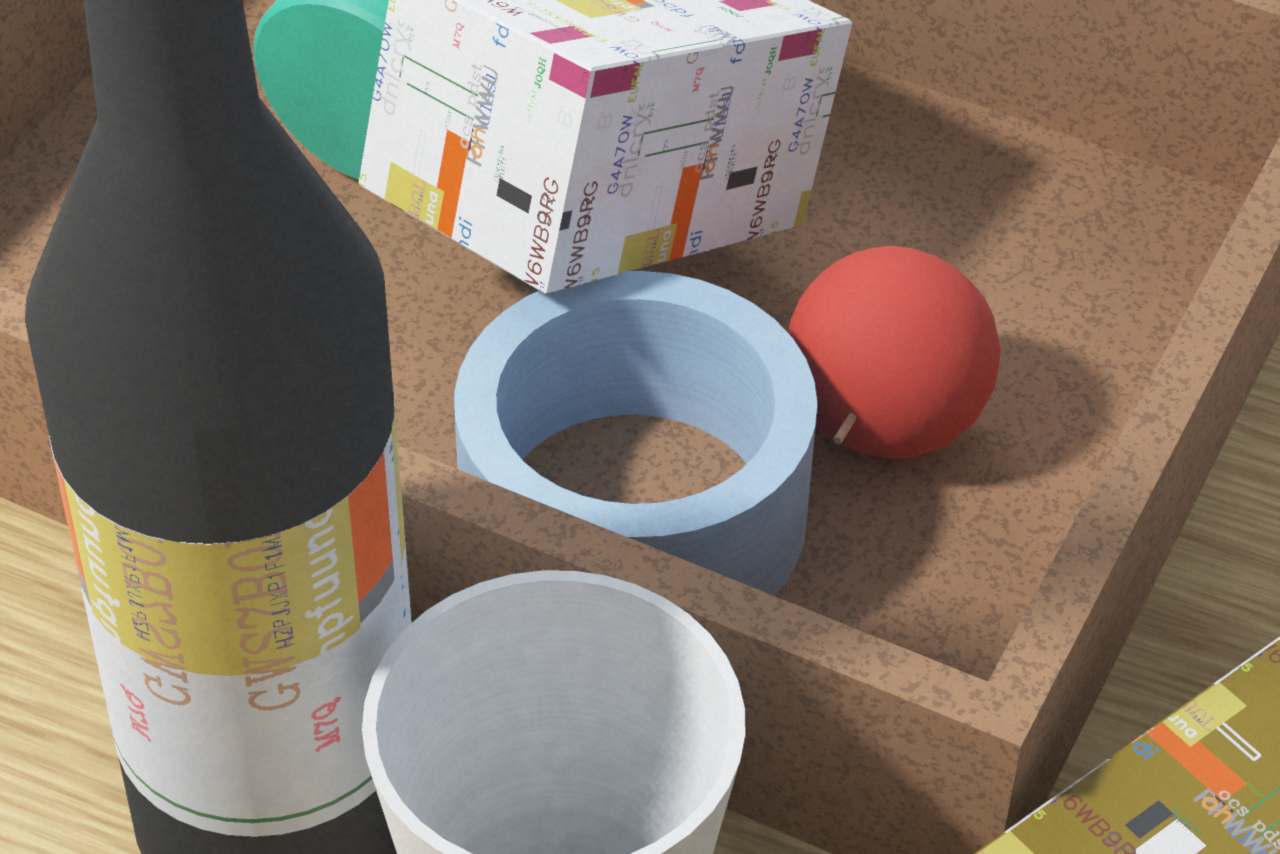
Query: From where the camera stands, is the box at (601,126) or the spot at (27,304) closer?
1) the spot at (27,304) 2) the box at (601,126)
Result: 1
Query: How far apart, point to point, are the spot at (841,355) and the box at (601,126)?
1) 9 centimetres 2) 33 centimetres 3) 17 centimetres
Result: 1
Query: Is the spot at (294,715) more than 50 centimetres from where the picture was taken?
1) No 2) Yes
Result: 2
